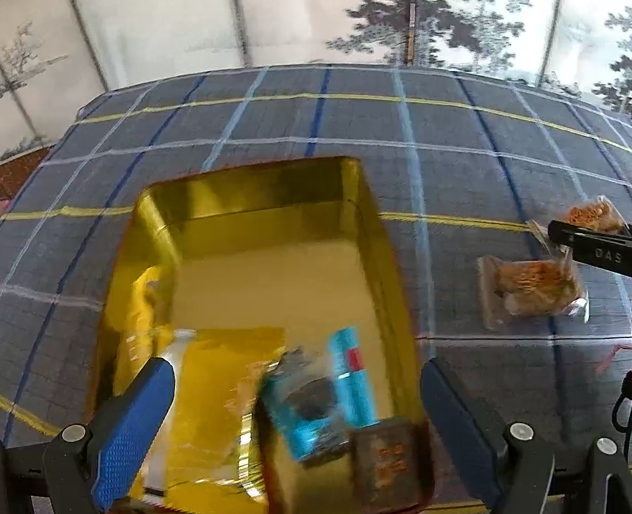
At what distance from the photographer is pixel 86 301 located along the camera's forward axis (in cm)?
24.1

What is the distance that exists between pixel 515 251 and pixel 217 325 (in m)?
0.243

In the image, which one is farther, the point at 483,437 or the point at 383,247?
the point at 383,247

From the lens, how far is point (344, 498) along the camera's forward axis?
0.507 ft

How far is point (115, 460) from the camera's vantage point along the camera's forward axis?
0.197ft

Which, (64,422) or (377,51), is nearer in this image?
(64,422)

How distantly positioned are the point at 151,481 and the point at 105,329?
0.095 m

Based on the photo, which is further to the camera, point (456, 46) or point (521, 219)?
point (456, 46)

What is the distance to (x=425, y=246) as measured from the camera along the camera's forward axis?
259 millimetres

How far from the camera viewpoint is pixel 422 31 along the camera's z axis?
779mm

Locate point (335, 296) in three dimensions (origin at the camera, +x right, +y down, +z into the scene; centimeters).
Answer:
(1.3, 2.7, 23.6)

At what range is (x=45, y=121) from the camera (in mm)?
990

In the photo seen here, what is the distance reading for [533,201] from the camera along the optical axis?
28.8 cm

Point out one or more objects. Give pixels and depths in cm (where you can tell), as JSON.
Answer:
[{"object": "blue packet", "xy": [321, 402], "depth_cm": 14.5}, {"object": "red toffee tin", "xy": [371, 257]}, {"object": "yellow packet", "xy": [210, 407], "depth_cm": 14.3}, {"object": "small brown packet", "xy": [385, 463], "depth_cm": 14.6}]

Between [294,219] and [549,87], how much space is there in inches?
46.21

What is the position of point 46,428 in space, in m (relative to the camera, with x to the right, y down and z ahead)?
(-0.200, 0.127, 0.172)

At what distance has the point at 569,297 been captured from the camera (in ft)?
0.672

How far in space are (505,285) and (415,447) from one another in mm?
134
